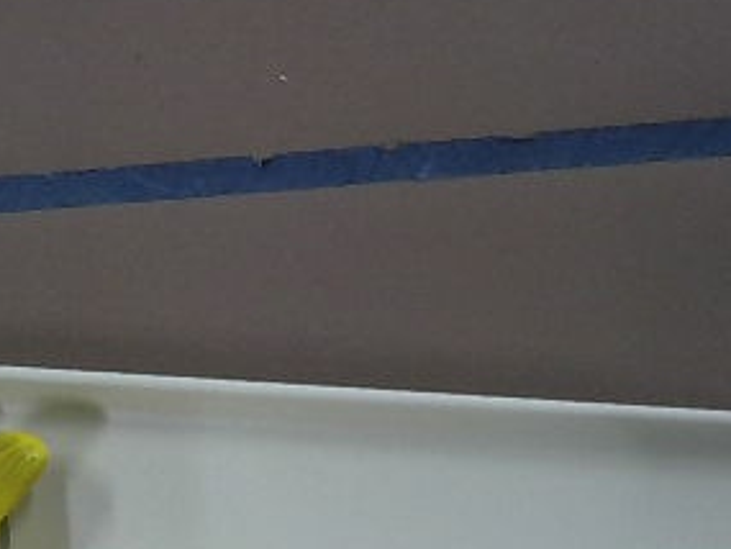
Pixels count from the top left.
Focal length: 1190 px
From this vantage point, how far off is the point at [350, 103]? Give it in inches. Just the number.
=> 11.9
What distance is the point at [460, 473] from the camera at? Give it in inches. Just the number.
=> 11.0
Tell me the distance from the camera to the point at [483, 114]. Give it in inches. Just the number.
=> 11.8
